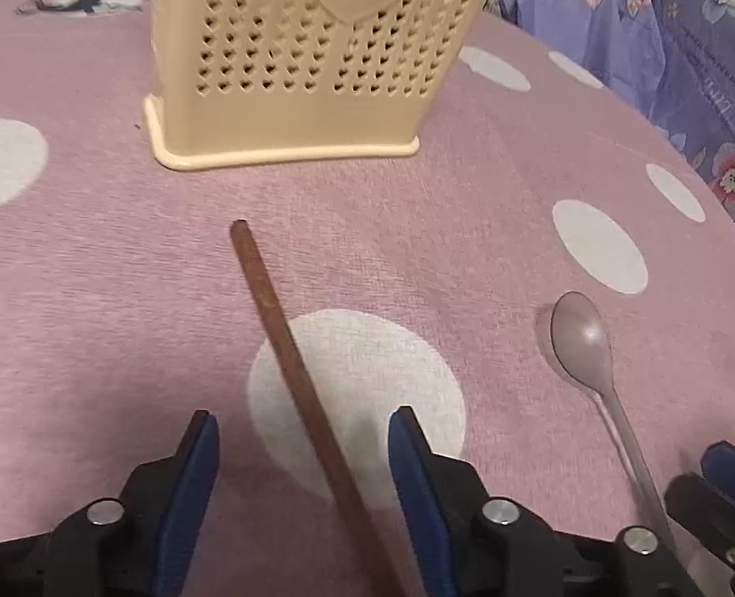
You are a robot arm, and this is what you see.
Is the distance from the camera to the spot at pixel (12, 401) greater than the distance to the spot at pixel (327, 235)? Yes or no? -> no
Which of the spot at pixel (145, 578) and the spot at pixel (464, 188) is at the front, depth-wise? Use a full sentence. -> Comparing how far the spot at pixel (145, 578) and the spot at pixel (464, 188) are from the camera, the nearer is the spot at pixel (145, 578).
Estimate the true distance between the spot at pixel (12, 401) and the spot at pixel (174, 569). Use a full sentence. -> The real-world distance between the spot at pixel (12, 401) and the spot at pixel (174, 569) is approximately 84 mm.
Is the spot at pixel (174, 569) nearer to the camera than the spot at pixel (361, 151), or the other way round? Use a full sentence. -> Comparing how far the spot at pixel (361, 151) and the spot at pixel (174, 569) are from the camera, the nearer is the spot at pixel (174, 569).
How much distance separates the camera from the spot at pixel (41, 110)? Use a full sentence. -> The estimated depth of the spot at pixel (41, 110) from the camera is 186 mm.
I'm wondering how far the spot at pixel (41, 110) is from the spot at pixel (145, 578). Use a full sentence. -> The Euclidean distance from the spot at pixel (145, 578) to the spot at pixel (41, 110) measures 224 mm.
